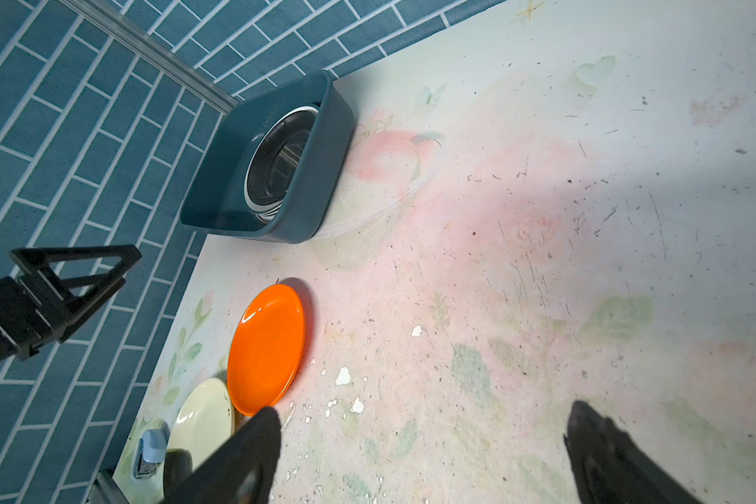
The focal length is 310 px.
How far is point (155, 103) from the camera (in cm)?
63.4
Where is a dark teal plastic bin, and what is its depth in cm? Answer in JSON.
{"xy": [323, 162], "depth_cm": 41.8}
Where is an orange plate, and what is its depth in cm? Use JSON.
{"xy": [267, 349], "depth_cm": 40.8}
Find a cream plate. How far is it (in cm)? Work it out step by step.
Pixel: (201, 412)
Opposite edges: (186, 451), (227, 389)
Size in the image = √((227 − 186)² + (451 − 389)²) = 74 px
Real size ≈ 10.7 cm
Depth = focal length × real size ÷ size in the image = 310 × 10.7 ÷ 74 = 44.8 cm
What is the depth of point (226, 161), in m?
0.61
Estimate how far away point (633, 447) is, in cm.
19.2
